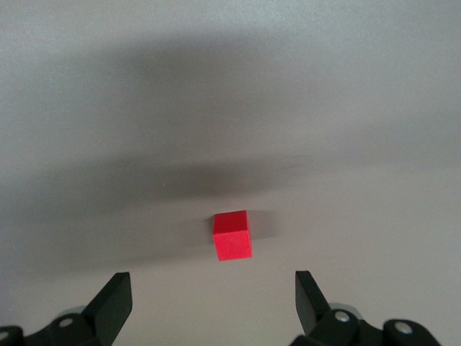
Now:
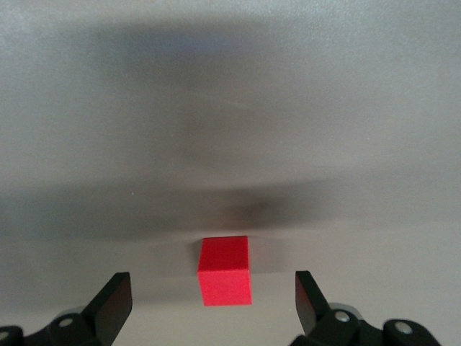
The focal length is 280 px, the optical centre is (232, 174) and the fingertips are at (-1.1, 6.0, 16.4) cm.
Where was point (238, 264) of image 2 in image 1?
[241, 227]
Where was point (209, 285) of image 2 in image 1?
[221, 244]
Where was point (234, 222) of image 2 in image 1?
[236, 199]
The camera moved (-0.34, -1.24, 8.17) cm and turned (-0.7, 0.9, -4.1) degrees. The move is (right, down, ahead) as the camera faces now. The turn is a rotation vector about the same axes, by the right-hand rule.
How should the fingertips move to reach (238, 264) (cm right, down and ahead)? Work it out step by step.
Match in image 1: (241, 227)
Lens distortion: small
Corrected for the turn = (241, 227) rotated by (0.7, -0.9, 4.1) degrees = (233, 224)
Parallax in y = 224 - 264 = -40 px
Pixels from centre = 224 - 174 = 50 px
Depth = (focal length * move down - pixels from centre * move ahead) / parallax = (280 * (-1.24) - 50 * 8.17) / (-40) = (-347.2 - 408.5) / (-40) = -755.7 / (-40) = 18.9 cm
Right of the camera ≈ 0.5 cm
Down from the camera ≈ 6.2 cm
From the fingertips = (right, down, depth) - fingertips = (0.5, 6.2, 18.9) - (-1.1, 6.0, 16.4) = (1.6, 0.2, 2.5) cm
Between the fingers? no
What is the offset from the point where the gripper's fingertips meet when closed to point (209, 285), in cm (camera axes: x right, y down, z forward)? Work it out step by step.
Match in image 1: (221, 244)
Lens distortion: small
Corrected for the turn = (221, 244) rotated by (0.7, -0.9, 4.1) degrees = (212, 239)
Parallax in y = 239 - 285 = -46 px
Pixels from centre = 239 - 174 = 65 px
Depth = (focal length * move down - pixels from centre * move ahead) / parallax = (280 * (-1.24) - 65 * 8.17) / (-46) = (-347.2 - 531.05) / (-46) = -878.25 / (-46) = 19.1 cm
Right of the camera = (x - centre x) * depth / focal length = (209 - 232) * 19.1 / 280 = -1.6 cm
Down from the camera = (y - centre y) * depth / focal length = (285 - 174) * 19.1 / 280 = 7.6 cm
From the fingertips = (right, down, depth) - fingertips = (-1.6, 7.6, 19.1) - (-1.1, 6.0, 16.4) = (-0.5, 1.6, 2.7) cm
Between the fingers? no
